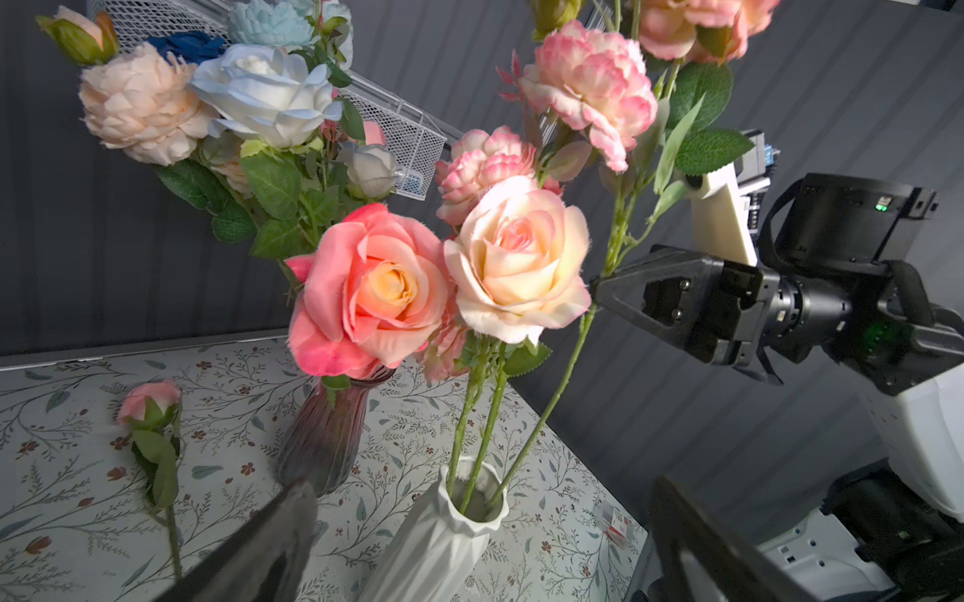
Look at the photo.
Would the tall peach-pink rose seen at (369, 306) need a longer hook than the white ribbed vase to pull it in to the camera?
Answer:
No
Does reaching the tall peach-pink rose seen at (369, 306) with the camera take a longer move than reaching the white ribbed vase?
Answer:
No
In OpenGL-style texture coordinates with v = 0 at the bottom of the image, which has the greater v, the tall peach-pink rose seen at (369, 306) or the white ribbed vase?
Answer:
The tall peach-pink rose
